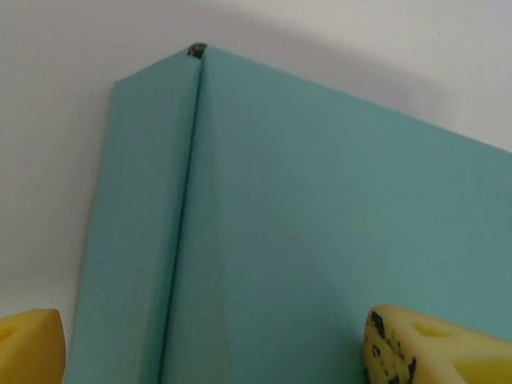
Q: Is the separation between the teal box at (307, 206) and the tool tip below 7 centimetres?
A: yes
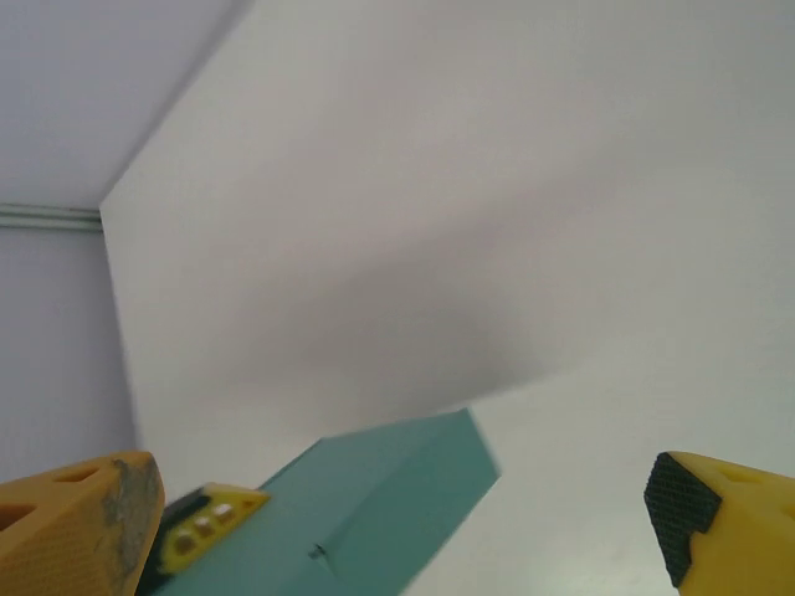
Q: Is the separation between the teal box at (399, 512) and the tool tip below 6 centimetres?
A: no
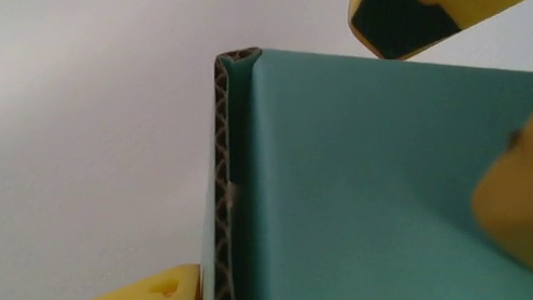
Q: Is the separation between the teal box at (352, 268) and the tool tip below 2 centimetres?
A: no
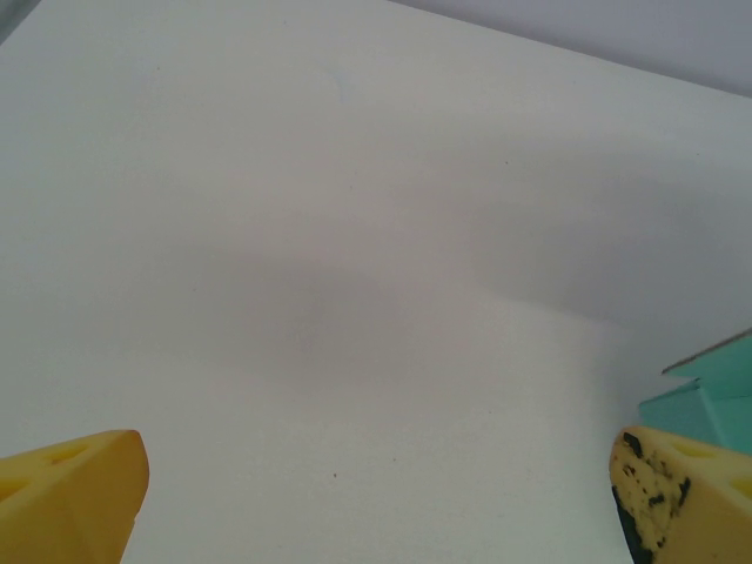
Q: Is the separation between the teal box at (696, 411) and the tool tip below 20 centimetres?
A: no
